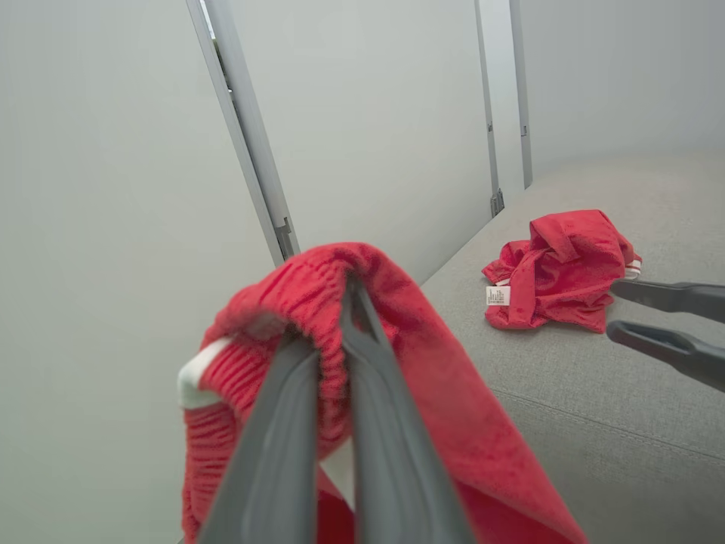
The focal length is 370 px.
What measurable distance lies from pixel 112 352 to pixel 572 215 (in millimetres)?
654

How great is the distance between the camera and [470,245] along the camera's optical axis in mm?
787

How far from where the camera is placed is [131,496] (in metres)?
0.556

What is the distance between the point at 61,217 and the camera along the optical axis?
1.479 feet

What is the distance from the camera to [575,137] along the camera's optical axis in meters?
1.345

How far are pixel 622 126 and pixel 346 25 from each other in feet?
3.246

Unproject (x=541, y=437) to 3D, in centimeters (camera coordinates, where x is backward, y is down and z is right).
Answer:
(-39.9, 17.6, 18.9)

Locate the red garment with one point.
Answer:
(432,378)

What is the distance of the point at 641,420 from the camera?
0.356 metres

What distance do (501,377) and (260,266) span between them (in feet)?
1.529

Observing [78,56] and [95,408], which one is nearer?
[78,56]

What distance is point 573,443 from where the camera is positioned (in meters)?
0.380

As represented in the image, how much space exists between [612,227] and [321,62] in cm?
64.0

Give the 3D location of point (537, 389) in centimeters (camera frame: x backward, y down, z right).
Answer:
(-41.7, 13.0, 19.3)

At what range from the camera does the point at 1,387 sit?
0.417 m

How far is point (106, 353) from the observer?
51.0cm

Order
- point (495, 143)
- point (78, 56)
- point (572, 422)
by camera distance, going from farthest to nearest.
point (495, 143)
point (78, 56)
point (572, 422)

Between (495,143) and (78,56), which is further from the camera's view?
(495,143)
